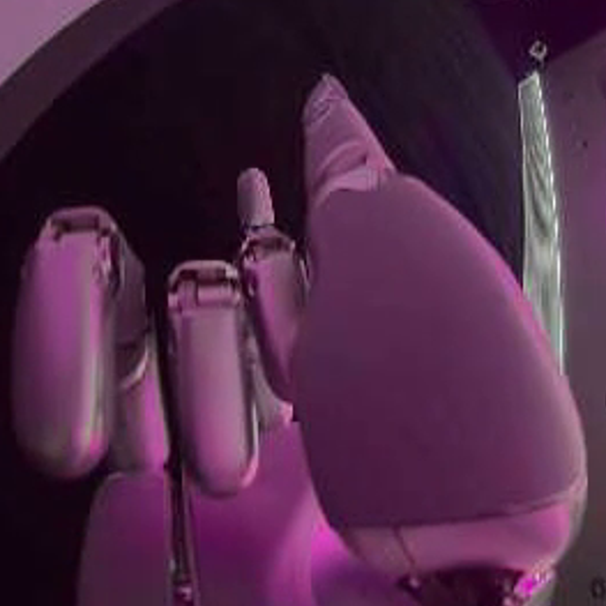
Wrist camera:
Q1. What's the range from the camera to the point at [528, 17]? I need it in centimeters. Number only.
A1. 165

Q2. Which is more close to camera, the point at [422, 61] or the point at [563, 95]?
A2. point at [422, 61]

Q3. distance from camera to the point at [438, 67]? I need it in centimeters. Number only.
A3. 125

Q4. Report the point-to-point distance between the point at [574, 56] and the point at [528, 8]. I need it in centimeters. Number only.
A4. 51

